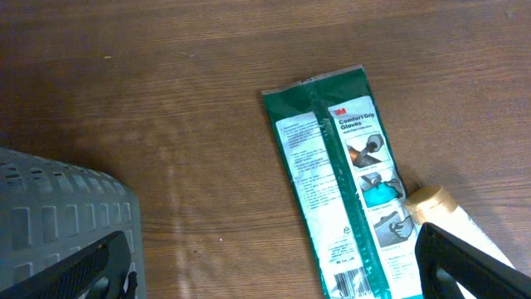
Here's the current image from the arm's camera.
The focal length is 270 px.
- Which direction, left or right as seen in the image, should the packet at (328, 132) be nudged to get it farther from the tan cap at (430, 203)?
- left
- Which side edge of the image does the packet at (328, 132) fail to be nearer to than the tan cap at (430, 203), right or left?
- right
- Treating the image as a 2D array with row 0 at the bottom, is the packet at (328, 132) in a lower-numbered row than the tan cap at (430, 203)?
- no
